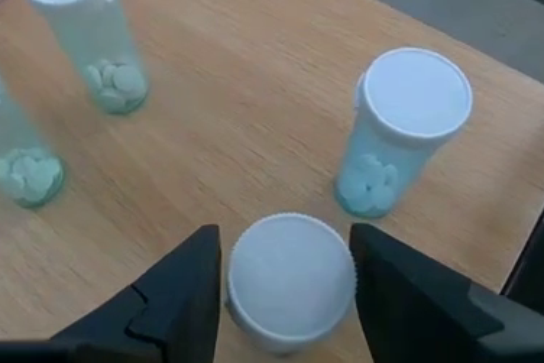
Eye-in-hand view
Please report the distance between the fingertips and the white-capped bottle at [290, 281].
The gap is 1.8 cm.

